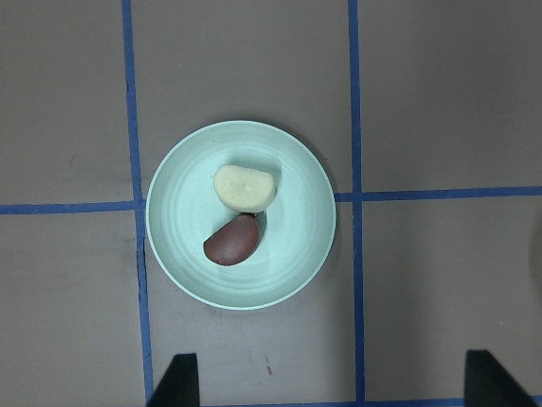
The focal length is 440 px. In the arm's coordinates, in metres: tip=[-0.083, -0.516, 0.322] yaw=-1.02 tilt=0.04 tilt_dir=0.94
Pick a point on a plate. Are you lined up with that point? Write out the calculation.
Plate: pixel (186, 212)
Spot straight below the gripper: (310, 237)
Error right in the picture ≈ -0.138 m
Error up in the picture ≈ 0.027 m
Picture right, in the arm's axes = (cos(yaw), sin(yaw)) = (cos(-1.02), sin(-1.02)) = (0.523, -0.852)
Picture up, in the arm's axes = (-sin(yaw), cos(yaw)) = (0.852, 0.523)
Move = error right * picture right + error up * picture up = -0.138 * (0.523, -0.852) + 0.027 * (0.852, 0.523) = (-0.049, 0.132) m
Goal = tip + move = (-0.083, -0.516) + (-0.049, 0.132) = (-0.132, -0.384) m
Length of the move = sqrt((-0.049)^2 + 0.132^2) = 0.141 m
Lined up (within 0.02 m)? 0.141 >= 0.02, so no
